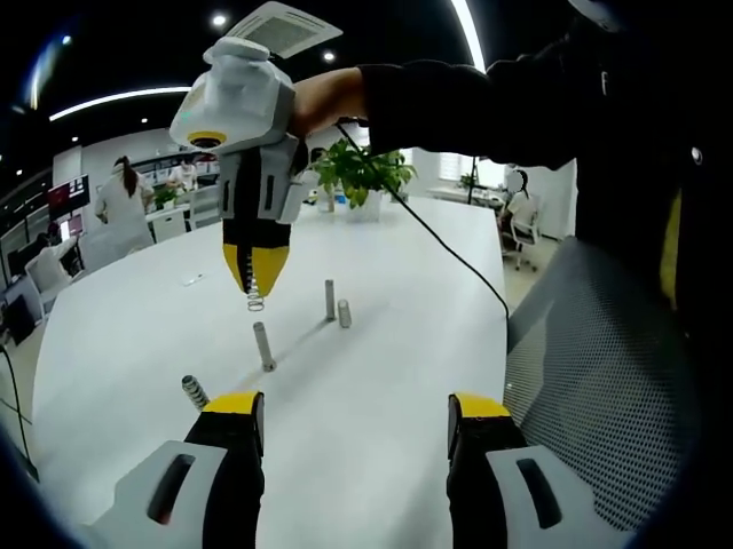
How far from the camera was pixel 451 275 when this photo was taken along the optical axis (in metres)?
0.479

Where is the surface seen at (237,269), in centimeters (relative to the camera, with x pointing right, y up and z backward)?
(-10.8, 1.3, -19.1)

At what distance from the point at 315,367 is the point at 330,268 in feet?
0.921

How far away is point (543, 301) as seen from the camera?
10.48 inches

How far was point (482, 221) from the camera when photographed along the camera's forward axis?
1.112m

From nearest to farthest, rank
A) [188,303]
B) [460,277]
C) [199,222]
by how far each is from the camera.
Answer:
[188,303] → [460,277] → [199,222]

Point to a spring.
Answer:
(253, 302)

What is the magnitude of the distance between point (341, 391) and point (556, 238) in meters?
5.711

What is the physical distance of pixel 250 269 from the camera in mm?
199

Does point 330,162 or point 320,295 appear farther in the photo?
point 330,162

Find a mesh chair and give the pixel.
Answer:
(596,343)

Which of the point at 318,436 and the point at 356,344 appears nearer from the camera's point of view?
the point at 318,436

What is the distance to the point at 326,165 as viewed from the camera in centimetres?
84.9

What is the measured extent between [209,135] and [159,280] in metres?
0.522

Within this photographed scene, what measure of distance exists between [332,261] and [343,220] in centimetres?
47.0

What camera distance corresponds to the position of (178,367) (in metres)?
0.221

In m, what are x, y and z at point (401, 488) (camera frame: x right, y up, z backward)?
(0.029, -0.153, -0.131)

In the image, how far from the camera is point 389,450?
16.4cm

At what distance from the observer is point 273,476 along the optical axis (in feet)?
0.440
